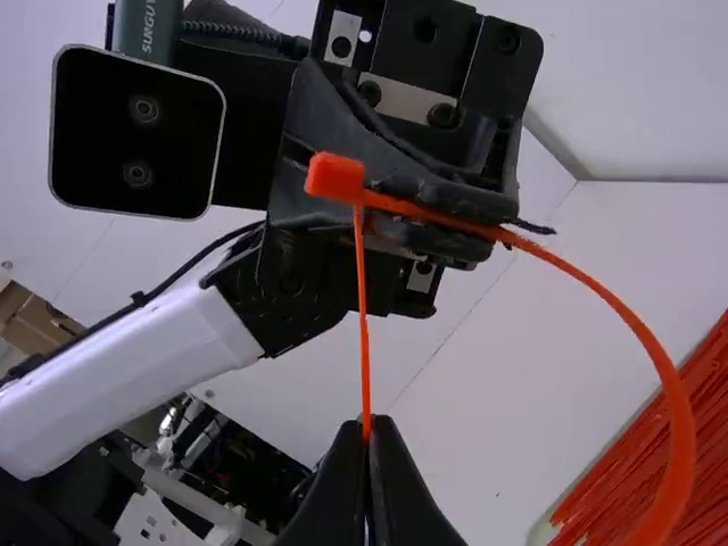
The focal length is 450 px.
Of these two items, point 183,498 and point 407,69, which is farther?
point 183,498

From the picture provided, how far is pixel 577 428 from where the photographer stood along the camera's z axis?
0.514m

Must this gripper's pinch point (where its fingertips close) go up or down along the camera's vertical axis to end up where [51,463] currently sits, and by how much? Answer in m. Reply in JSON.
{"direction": "down", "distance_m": 0.077}

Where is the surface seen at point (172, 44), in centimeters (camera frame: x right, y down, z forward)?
(-5.7, -6.8, 12.9)

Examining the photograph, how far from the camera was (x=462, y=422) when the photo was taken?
2.228 feet

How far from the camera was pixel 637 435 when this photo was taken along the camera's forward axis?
446mm

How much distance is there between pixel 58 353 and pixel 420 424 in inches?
23.46

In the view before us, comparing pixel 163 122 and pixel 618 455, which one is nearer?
pixel 163 122

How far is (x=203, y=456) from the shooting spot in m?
1.730

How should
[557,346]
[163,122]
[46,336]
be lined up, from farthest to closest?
[46,336] → [557,346] → [163,122]

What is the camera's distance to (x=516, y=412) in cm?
60.3

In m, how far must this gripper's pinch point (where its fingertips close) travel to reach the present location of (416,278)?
0.085

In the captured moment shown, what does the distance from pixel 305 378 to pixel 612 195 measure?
63.1 centimetres

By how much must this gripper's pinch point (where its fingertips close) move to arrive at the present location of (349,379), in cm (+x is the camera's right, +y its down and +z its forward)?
(-3.1, 15.8, 75.9)

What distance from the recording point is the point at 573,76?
0.663m

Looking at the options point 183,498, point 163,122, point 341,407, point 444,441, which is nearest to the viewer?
point 163,122

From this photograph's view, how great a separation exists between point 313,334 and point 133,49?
152mm

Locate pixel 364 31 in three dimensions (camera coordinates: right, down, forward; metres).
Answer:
(0.000, -0.078, 0.140)

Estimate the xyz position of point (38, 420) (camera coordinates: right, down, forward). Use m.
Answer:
(-0.190, 0.083, 0.257)

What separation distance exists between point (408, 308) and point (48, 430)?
233mm

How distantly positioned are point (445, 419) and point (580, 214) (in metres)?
0.427

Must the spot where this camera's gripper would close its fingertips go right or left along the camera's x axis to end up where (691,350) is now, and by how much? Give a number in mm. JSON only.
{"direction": "right", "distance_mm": 341}

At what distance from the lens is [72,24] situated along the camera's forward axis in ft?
2.182

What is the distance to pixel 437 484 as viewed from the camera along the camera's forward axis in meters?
0.637

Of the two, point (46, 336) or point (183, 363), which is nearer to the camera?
point (183, 363)

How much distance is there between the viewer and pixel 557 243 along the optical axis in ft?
2.567

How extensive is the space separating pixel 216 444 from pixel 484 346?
138.1cm
